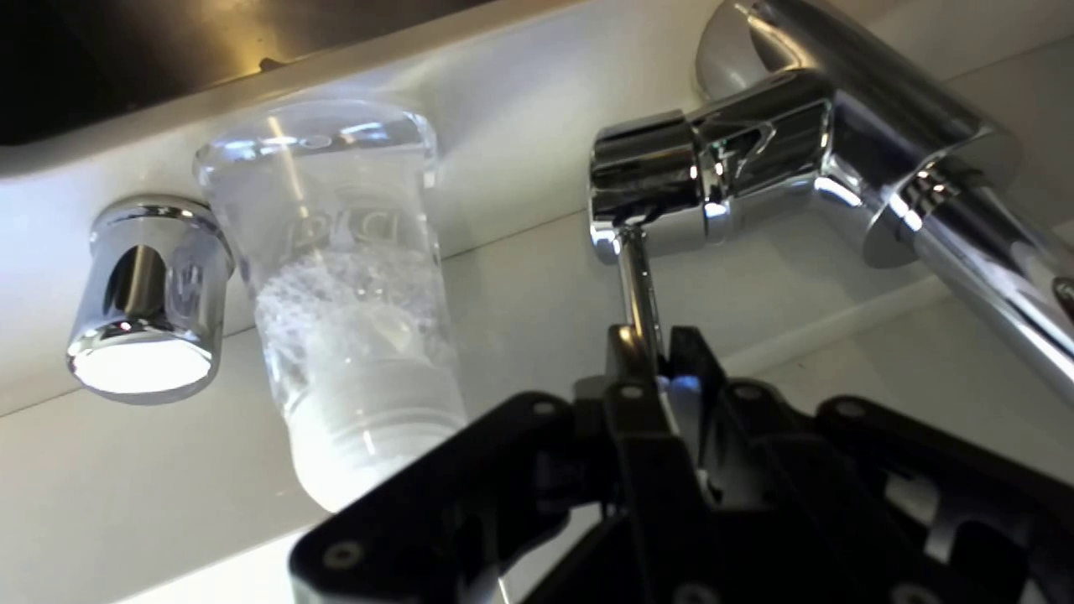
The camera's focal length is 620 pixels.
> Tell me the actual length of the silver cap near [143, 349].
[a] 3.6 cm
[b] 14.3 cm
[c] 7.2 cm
c
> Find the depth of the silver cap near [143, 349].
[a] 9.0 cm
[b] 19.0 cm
b
